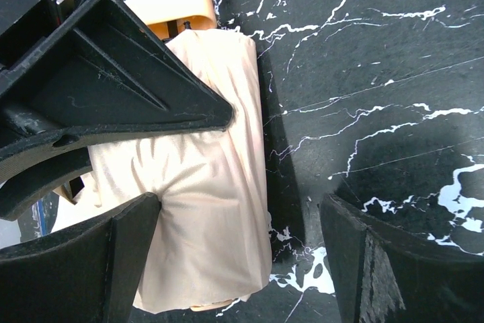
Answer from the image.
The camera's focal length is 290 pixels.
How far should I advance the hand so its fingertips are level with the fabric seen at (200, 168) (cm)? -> About 0.8 centimeters
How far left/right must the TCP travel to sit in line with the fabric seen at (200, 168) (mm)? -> 17 millimeters left
